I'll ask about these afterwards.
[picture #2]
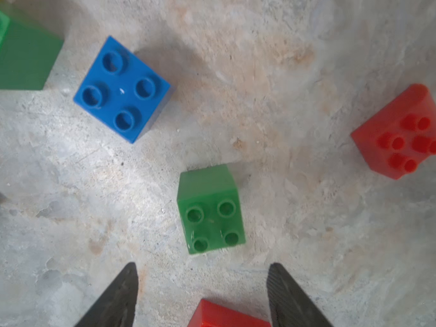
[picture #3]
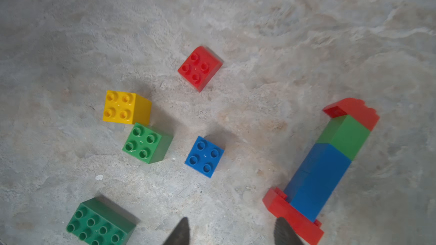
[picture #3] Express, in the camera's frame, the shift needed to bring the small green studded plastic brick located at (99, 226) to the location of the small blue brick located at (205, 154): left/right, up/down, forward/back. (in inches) Right: 4.9 inches, up: 3.1 inches, back: 0.4 inches
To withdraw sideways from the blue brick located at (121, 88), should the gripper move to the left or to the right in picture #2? Right
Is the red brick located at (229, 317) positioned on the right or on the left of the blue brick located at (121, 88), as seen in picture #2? Right
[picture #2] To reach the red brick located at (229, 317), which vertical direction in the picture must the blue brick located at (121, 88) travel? Down
